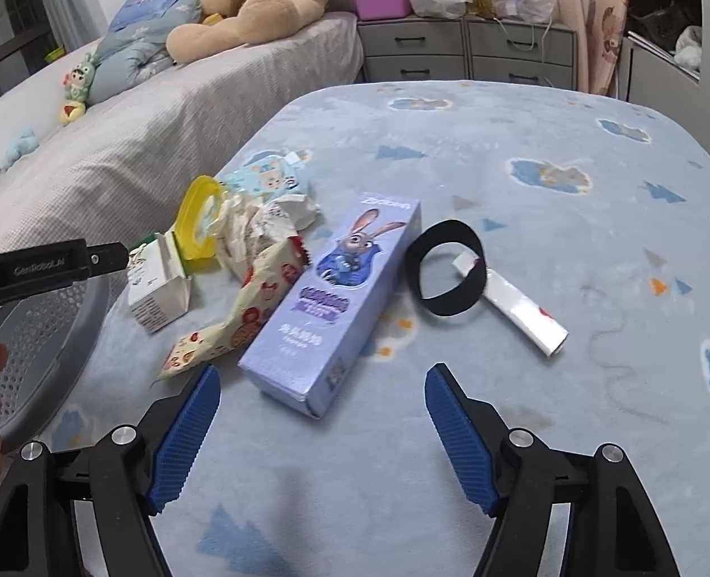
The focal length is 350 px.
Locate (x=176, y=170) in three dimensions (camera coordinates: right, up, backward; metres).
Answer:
(-0.345, 0.231, -0.583)

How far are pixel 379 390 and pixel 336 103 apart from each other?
17.47 inches

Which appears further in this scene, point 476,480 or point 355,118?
point 355,118

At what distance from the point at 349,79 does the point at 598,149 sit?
3.702 ft

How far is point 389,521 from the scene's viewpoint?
134 millimetres

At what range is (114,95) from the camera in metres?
1.140

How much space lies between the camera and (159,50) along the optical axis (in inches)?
44.56

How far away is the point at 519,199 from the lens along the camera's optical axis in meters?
0.262

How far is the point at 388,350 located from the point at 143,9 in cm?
191.9

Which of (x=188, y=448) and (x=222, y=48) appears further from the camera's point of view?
(x=222, y=48)

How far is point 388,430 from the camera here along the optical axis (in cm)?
16.5

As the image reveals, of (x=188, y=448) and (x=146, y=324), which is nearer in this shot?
(x=188, y=448)

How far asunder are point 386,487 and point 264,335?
9.9 cm

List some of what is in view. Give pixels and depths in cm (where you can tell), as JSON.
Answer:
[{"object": "black band", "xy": [447, 267]}, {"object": "purple box", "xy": [340, 296], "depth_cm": 18.5}, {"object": "white strip", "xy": [520, 304], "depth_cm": 18.2}]

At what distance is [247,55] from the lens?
2.458 ft

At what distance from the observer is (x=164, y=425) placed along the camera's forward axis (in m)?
0.076

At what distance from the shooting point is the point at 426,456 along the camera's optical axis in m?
0.152

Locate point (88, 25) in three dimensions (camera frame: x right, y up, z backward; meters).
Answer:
(-1.678, 1.720, -1.222)
